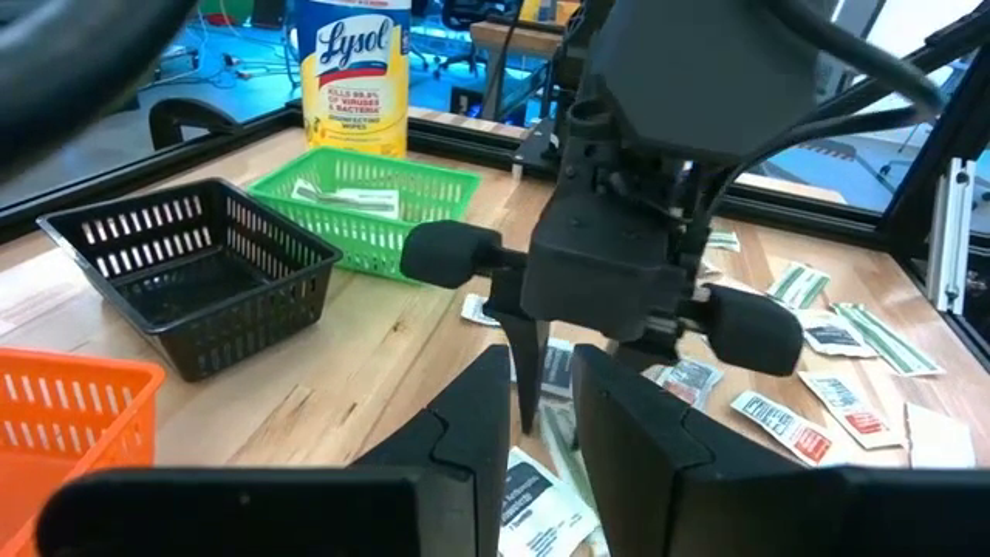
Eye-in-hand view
Q1. Which way, left or right, should the orange bin at column 78, row 401 be pushed, as seen from the camera, to bring it to the middle of the picture?
A1. right

Q2. Suppose the picture is shown in a mirror. Does the long green-striped strip packet at column 908, row 361 then appear on the right?
A2. no

